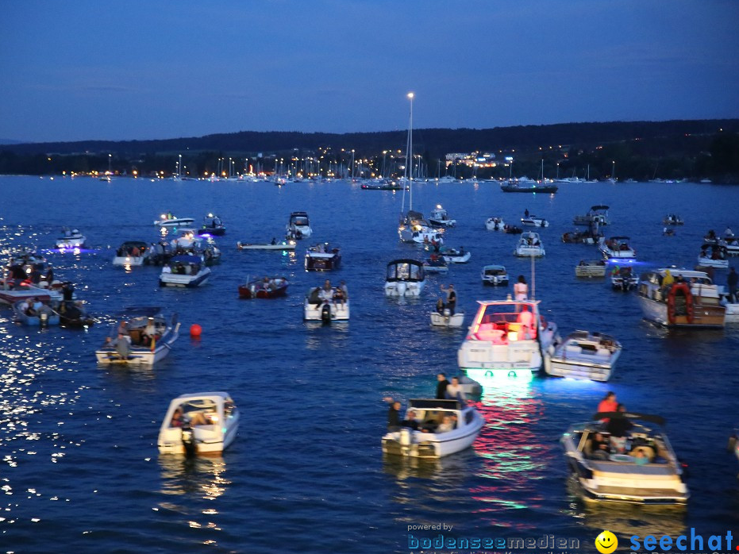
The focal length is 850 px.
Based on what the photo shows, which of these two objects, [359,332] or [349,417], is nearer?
[349,417]

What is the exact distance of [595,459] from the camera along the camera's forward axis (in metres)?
18.1

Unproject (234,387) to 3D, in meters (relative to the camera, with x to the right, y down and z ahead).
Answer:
(-4.48, 3.68, 28.20)

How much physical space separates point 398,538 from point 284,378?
13702 mm

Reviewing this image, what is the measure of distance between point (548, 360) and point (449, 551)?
13058mm

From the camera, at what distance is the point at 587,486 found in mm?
17473

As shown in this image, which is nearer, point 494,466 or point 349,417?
point 494,466

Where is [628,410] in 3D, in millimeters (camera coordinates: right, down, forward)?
(7669, 3967, 25421)

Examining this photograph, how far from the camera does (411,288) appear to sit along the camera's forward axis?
4803 centimetres

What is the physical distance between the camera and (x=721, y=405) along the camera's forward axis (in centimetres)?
2674

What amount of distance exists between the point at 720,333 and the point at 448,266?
28.9 metres

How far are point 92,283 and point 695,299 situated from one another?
3618 centimetres

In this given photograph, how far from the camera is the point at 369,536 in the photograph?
16.7 m

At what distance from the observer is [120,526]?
55.6ft

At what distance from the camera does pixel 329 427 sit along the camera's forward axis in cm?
2374

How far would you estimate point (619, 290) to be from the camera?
51.2m

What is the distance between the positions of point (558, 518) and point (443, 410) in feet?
14.8

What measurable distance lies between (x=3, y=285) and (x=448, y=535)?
36204mm

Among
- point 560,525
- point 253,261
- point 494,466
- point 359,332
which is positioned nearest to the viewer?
point 560,525

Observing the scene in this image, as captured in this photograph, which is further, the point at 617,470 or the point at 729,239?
the point at 729,239

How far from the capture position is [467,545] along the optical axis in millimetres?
16322

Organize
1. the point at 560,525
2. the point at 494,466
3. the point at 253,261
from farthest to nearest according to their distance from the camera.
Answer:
the point at 253,261 → the point at 494,466 → the point at 560,525

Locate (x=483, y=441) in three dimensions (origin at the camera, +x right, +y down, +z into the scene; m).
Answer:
(2.98, 4.29, 22.25)
